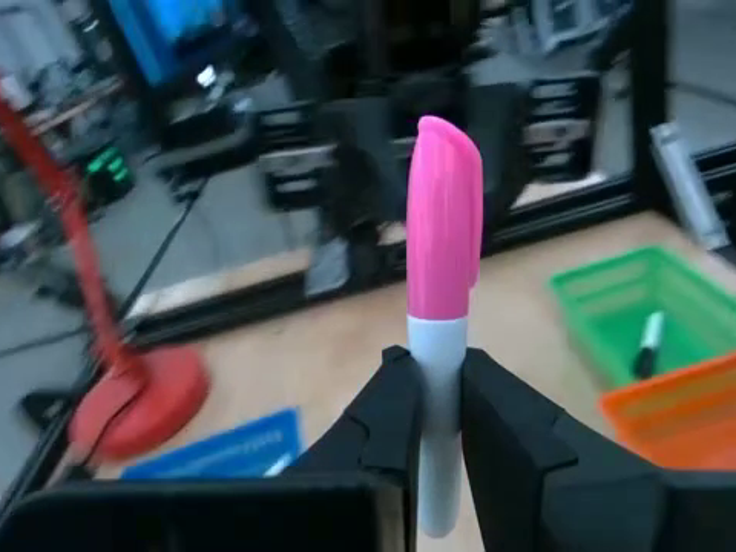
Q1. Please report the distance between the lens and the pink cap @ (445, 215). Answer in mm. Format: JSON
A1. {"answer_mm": 92}

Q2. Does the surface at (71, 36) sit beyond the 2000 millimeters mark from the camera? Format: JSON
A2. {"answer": true}

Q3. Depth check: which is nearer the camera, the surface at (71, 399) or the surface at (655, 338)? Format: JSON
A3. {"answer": "surface at (655, 338)"}

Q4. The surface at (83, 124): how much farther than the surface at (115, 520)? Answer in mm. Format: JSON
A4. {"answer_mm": 4701}

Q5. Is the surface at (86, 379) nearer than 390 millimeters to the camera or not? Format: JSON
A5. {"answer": false}

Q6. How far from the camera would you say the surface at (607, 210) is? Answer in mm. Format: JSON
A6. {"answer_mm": 601}

